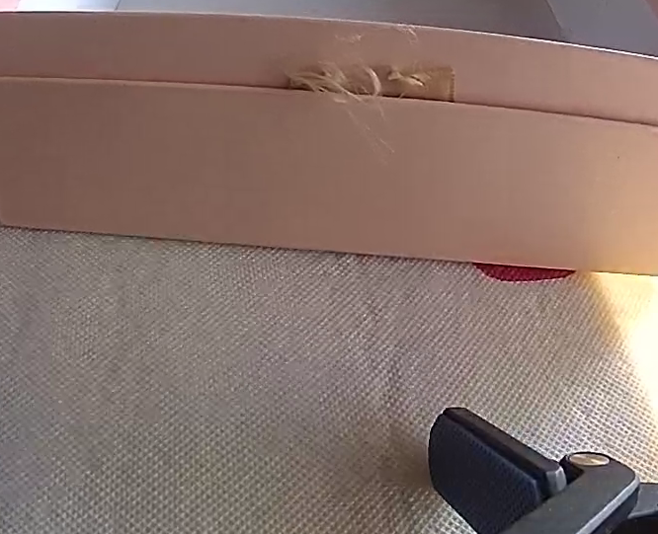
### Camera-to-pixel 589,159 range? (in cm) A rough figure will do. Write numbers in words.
Seventeen centimetres

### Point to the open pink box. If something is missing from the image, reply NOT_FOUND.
355,154

